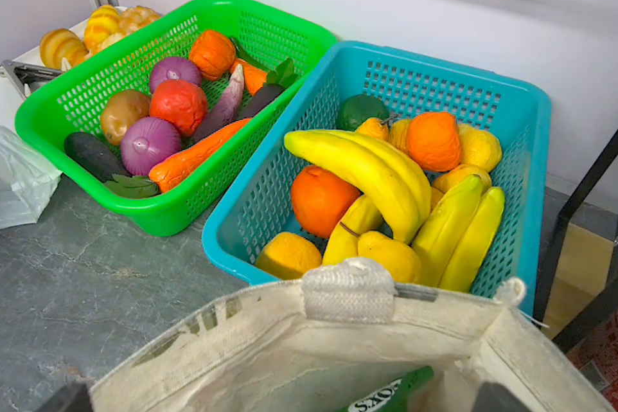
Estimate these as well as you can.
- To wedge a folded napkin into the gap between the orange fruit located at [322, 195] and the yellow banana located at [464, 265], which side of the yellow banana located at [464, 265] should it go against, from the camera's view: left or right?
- left
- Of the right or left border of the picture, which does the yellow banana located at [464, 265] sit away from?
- left
